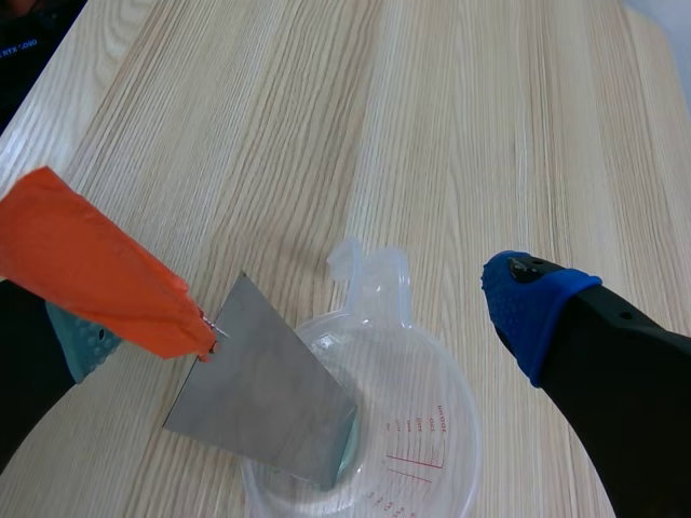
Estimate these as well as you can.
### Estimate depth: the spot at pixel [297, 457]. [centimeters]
18.3 centimeters

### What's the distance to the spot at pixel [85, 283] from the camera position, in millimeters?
75 millimeters

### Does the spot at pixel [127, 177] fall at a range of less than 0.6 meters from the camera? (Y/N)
Y

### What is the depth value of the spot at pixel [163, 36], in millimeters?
293 millimeters

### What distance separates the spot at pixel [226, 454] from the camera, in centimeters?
21.3 centimeters

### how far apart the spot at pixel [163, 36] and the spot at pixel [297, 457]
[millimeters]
287 millimeters

